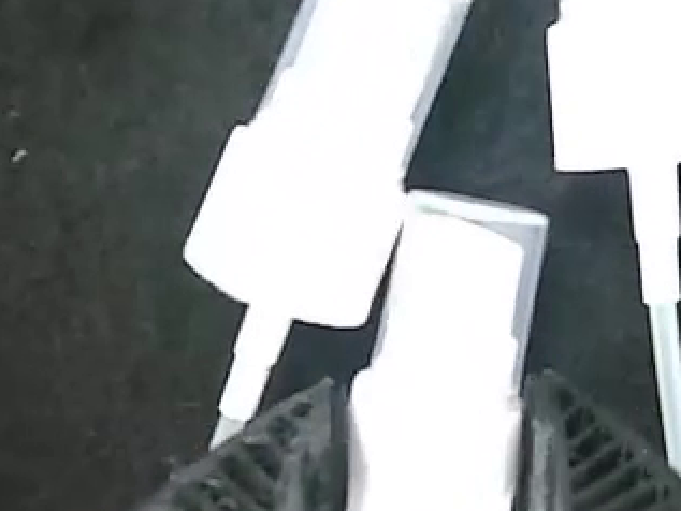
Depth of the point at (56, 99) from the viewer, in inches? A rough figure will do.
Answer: 5in
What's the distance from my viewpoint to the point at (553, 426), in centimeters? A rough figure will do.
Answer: 11cm
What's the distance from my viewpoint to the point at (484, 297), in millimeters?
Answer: 108mm
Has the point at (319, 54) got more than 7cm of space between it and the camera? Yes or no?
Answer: yes
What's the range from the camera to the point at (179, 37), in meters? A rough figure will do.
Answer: 0.12m
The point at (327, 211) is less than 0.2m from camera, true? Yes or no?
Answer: yes
